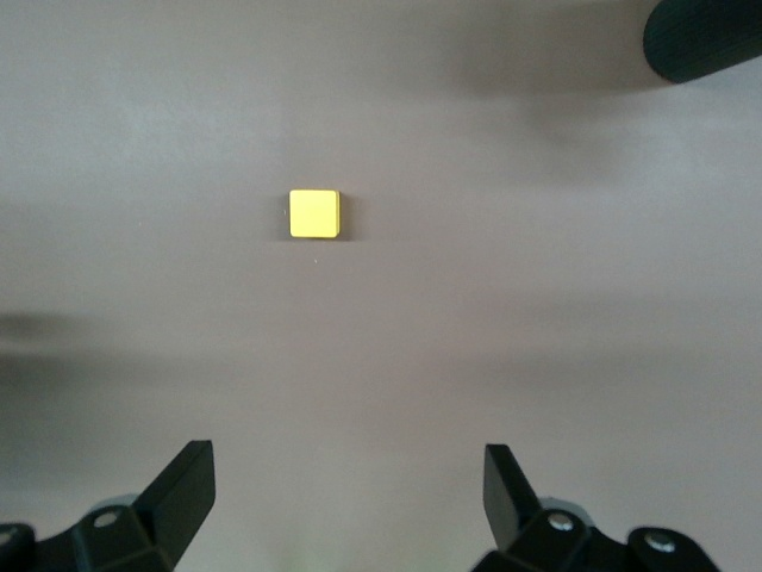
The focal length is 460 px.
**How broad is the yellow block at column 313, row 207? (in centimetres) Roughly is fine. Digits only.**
5

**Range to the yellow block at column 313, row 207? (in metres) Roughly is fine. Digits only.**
0.50

